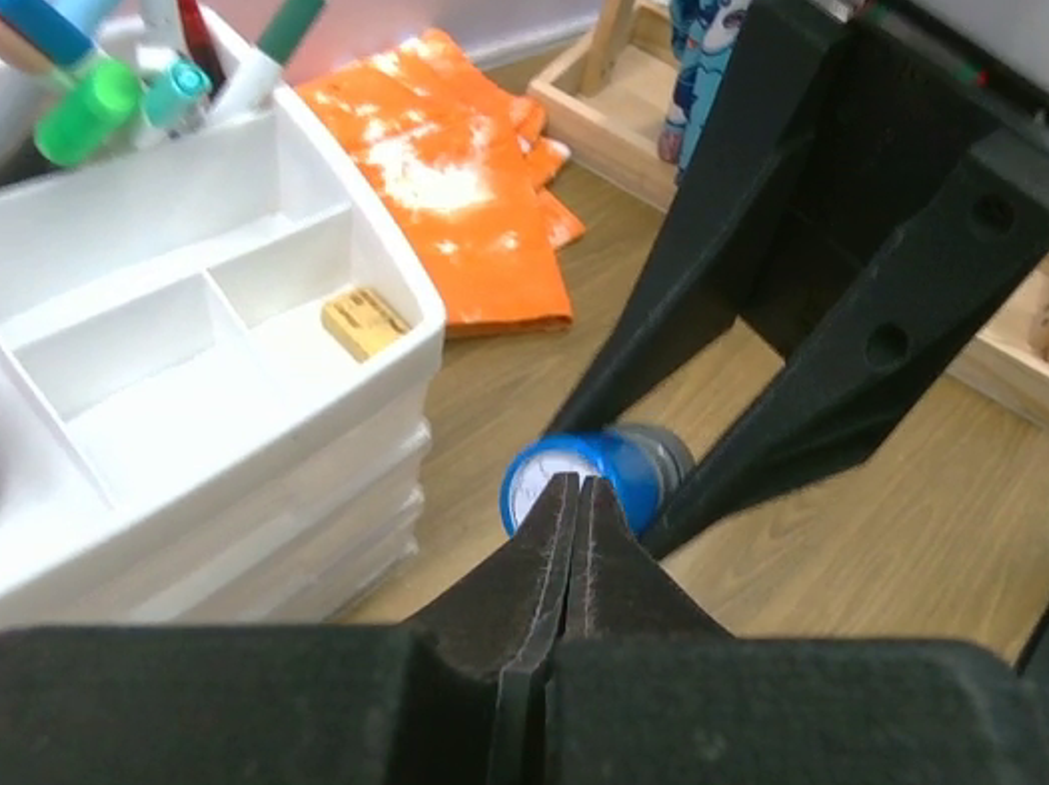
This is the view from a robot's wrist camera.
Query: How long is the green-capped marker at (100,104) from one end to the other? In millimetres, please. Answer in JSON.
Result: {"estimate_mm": 41}
